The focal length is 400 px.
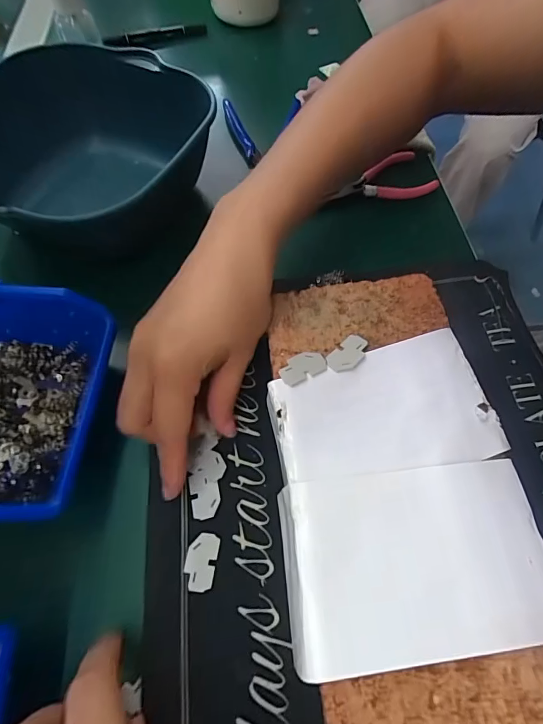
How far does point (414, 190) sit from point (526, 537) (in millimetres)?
286

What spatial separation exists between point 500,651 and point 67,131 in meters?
0.43

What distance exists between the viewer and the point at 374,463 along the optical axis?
7.85 inches

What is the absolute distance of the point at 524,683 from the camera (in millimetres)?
164

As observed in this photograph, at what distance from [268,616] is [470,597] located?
100 mm

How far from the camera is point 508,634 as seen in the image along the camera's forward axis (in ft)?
0.56

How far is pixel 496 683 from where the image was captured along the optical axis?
16.4 cm

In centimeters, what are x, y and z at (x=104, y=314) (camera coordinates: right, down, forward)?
(-9.6, -3.0, 24.3)

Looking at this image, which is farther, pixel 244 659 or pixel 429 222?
pixel 429 222

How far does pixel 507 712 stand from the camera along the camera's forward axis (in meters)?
0.16

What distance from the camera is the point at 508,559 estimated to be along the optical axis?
181 mm

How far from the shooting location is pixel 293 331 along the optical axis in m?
0.23

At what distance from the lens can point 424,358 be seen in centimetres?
22.2

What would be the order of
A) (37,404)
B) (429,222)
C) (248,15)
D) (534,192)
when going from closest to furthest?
1. (37,404)
2. (429,222)
3. (248,15)
4. (534,192)

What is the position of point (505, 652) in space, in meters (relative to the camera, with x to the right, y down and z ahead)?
(0.097, 0.118, 0.168)

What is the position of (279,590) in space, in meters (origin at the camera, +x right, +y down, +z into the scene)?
(0.006, 0.118, 0.222)

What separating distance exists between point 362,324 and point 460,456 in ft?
0.29

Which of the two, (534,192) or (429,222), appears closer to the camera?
(429,222)

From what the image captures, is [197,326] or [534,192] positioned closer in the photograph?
[197,326]

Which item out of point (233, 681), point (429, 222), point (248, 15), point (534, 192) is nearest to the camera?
point (233, 681)

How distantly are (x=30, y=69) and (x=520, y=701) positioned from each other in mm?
468

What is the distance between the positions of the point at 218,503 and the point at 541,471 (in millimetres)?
196

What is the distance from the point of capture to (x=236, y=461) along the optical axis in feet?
0.81
